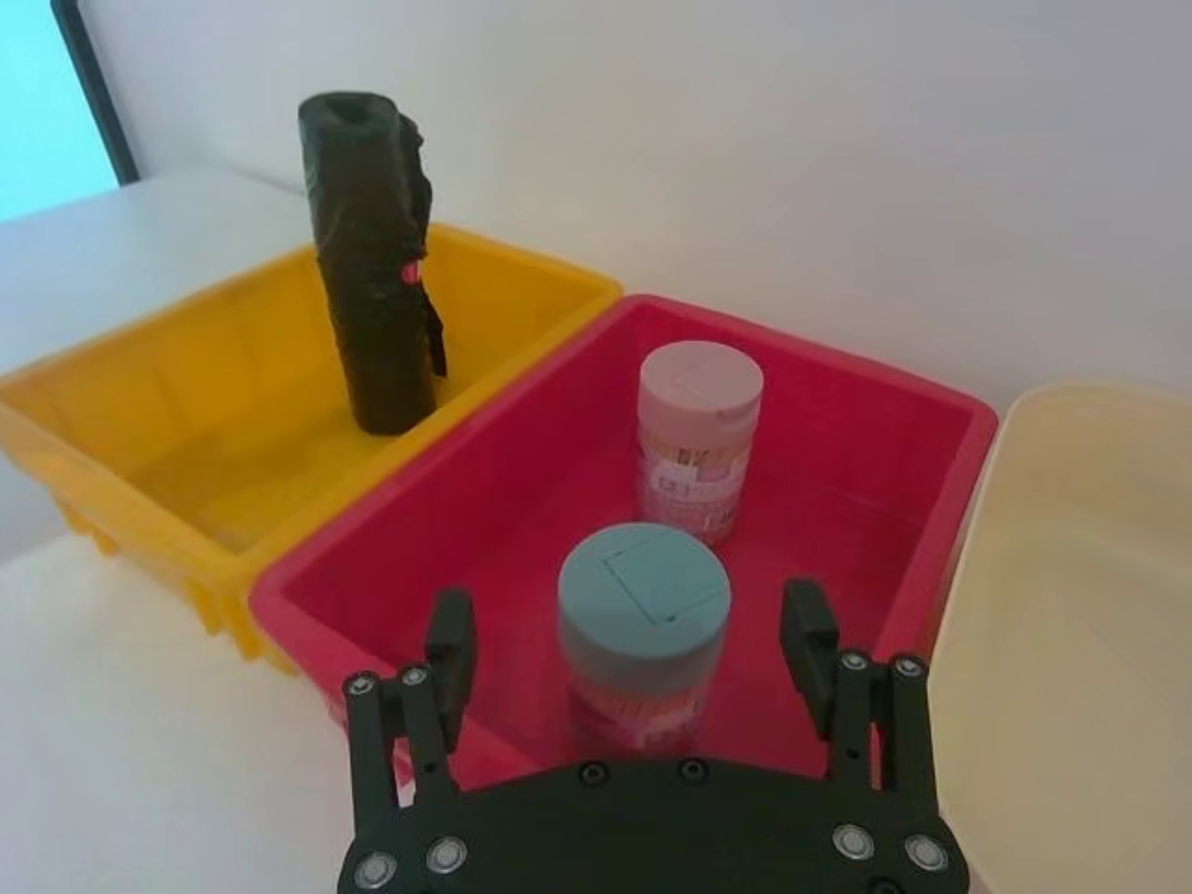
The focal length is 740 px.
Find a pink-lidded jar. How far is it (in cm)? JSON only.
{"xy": [701, 440], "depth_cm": 28.6}
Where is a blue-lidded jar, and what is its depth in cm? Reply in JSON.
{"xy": [641, 634], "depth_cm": 19.8}
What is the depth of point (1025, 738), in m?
0.268
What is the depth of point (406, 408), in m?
0.385
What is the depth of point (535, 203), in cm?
50.7
